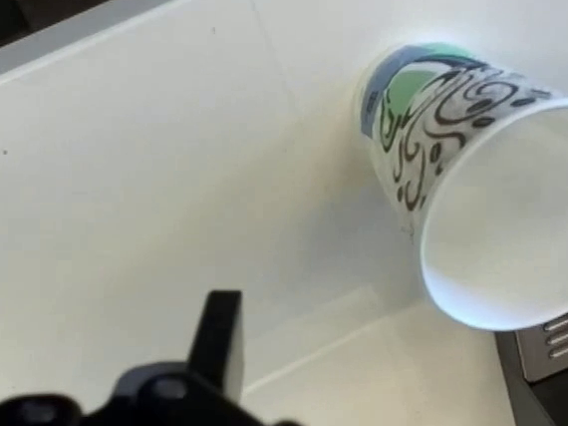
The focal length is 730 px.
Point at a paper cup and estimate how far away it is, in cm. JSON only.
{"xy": [514, 164], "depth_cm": 30.0}
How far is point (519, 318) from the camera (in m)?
0.27
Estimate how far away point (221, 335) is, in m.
0.13
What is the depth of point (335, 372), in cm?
42.8
